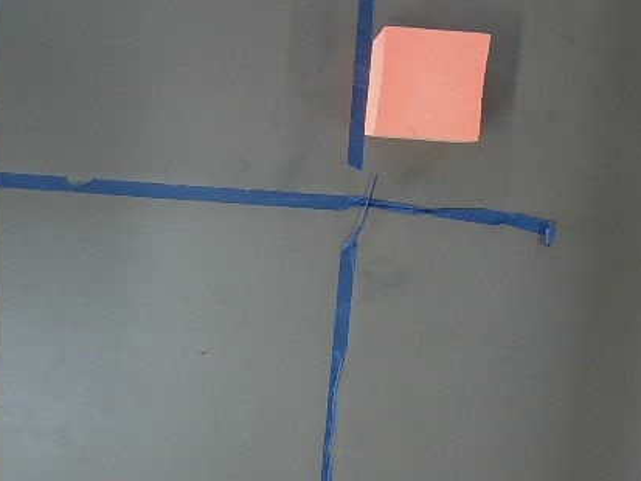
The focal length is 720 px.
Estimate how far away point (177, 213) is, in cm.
48.2
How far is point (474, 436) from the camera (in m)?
0.502
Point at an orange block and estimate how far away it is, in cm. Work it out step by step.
Location: (427, 72)
Opposite edges: (422, 139), (431, 31)
Span in pixels = √((431 − 422)² + (139 − 31)²) = 108 px
True span ≈ 6.0 cm
Distance from the camera = focal length × true span ÷ span in pixels = 720 × 6.0 ÷ 108 = 40.0 cm
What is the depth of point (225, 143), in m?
0.475
